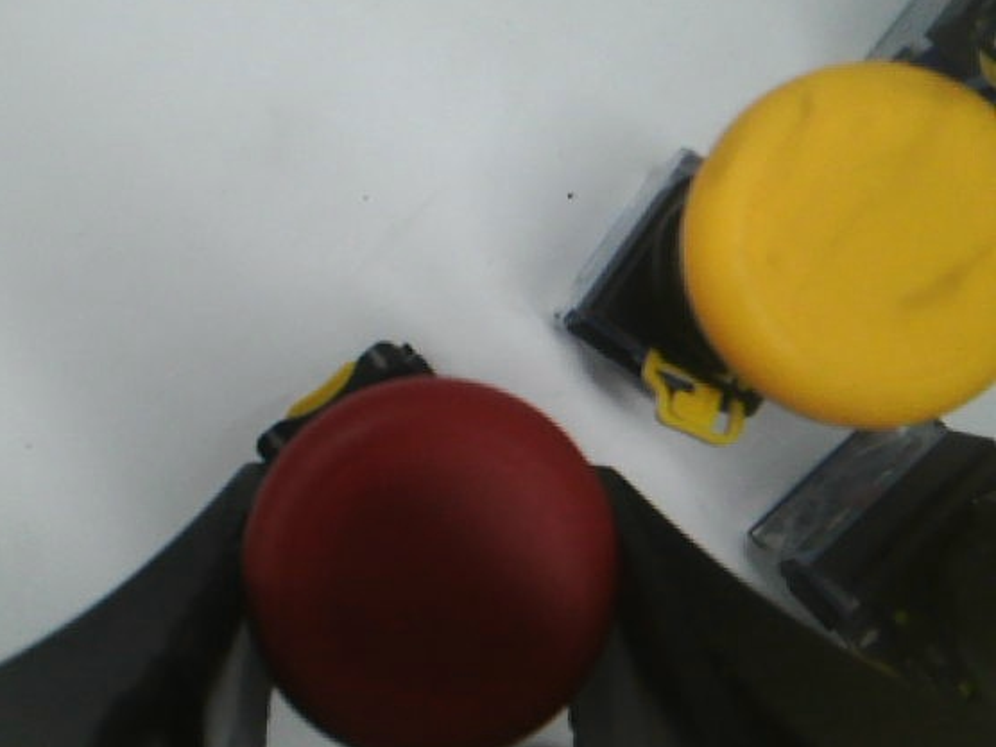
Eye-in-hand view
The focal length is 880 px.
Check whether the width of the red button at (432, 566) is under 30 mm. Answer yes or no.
no
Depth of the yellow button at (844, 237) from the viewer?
about 90 mm
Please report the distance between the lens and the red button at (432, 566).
about 91 mm
